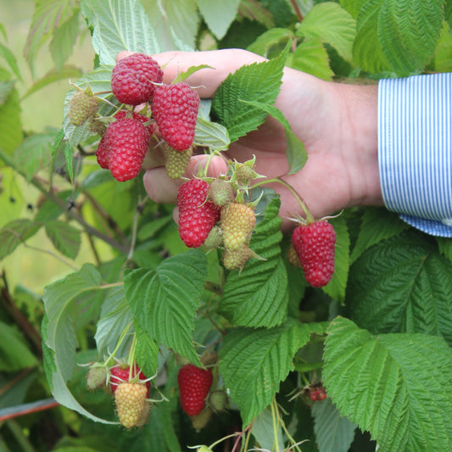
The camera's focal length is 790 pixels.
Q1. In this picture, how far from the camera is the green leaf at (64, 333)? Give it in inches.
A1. 17.7

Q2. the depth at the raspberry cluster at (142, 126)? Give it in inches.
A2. 15.5

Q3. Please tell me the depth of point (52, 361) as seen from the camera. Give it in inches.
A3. 16.3

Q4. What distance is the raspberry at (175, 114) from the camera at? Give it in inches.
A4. 15.1

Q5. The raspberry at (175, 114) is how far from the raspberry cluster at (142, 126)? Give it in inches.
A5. 0.8

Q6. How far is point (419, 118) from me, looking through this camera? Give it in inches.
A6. 19.1

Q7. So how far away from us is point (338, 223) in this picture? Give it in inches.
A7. 19.1

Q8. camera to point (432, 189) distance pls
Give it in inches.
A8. 19.2

